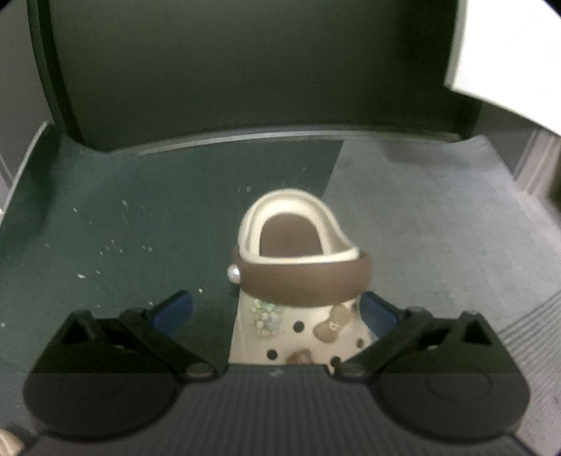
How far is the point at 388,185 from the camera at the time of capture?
340mm

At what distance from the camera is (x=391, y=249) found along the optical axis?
0.891 ft

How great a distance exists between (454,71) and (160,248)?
16.20 inches

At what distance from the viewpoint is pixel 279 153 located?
1.233 feet

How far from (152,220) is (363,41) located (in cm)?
42.1

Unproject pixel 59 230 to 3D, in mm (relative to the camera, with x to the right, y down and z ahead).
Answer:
(-316, -2, 274)

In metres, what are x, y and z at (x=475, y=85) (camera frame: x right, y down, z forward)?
(0.260, -0.195, 0.232)

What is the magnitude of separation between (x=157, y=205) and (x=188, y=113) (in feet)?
0.66

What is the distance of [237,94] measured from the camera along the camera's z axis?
39.5 cm

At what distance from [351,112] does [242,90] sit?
20.0cm

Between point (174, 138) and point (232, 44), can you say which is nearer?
point (232, 44)

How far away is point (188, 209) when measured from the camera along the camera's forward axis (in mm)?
300

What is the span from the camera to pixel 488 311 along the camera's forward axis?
8.47 inches

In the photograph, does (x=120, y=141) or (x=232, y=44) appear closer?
(x=232, y=44)

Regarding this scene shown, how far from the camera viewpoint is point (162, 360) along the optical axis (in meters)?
0.07

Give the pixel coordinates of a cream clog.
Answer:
(298,281)

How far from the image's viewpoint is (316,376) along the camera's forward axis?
0.206ft

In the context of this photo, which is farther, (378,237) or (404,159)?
(404,159)

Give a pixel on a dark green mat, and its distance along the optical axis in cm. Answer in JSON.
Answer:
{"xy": [105, 218], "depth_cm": 29.0}

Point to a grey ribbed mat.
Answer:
(534, 345)
